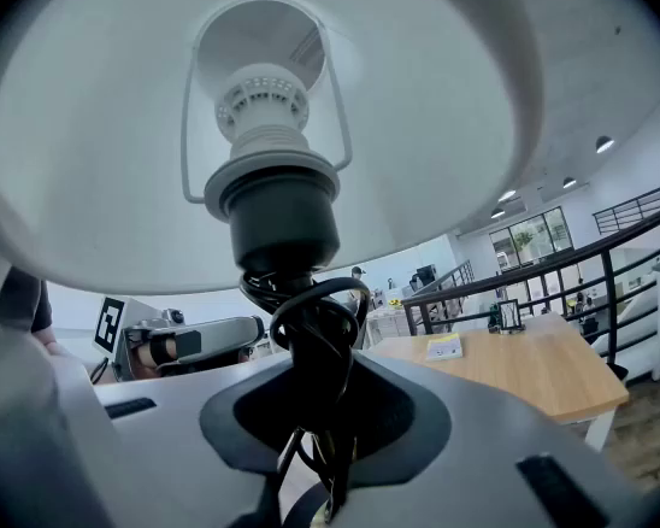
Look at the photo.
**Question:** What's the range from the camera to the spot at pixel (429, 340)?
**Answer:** That's 103.9 centimeters.

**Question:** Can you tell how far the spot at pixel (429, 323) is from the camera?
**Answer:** It's about 133.7 centimeters away.

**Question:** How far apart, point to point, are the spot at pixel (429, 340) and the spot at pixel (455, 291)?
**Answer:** I get 43.2 centimeters.

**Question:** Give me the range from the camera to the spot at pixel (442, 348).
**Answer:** About 84.5 centimeters from the camera.

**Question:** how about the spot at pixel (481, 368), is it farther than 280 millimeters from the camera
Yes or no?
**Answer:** Yes

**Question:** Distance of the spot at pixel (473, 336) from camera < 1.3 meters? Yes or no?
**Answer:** Yes

